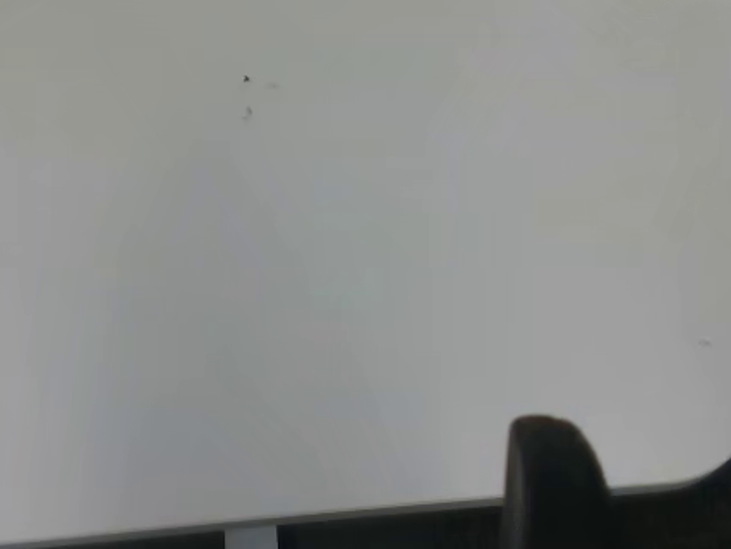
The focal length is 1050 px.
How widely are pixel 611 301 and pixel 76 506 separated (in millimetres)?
268

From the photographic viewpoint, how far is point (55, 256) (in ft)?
1.73

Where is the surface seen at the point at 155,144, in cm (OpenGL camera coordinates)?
(-11.2, 6.9, -55.4)

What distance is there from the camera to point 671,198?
53.3 cm

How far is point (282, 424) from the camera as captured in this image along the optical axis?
1.606ft

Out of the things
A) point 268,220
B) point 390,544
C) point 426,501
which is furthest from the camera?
point 390,544

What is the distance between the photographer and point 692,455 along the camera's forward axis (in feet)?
1.57

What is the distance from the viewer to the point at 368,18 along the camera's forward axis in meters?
0.58

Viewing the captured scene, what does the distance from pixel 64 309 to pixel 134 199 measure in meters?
0.07

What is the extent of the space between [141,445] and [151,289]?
7.9 cm

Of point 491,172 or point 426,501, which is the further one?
point 491,172

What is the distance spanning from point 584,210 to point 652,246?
0.122 feet

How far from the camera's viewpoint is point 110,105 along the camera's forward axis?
564 mm

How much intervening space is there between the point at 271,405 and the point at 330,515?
5.7cm

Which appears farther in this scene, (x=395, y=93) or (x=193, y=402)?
(x=395, y=93)

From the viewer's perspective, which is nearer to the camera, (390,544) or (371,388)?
(371,388)

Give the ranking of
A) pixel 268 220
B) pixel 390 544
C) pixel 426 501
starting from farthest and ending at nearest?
1. pixel 390 544
2. pixel 268 220
3. pixel 426 501

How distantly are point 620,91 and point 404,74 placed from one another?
11.4cm

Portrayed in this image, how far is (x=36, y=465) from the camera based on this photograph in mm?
485

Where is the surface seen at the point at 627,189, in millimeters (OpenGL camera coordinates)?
(131, 43, -536)

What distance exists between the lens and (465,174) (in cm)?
54.1

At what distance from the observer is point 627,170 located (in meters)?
0.54

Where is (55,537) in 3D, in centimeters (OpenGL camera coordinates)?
(-13.9, -11.8, -47.2)
